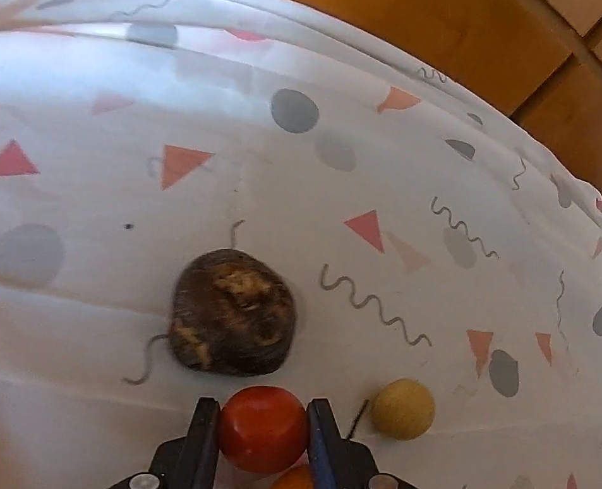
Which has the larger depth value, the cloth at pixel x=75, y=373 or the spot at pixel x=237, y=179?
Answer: The spot at pixel x=237, y=179
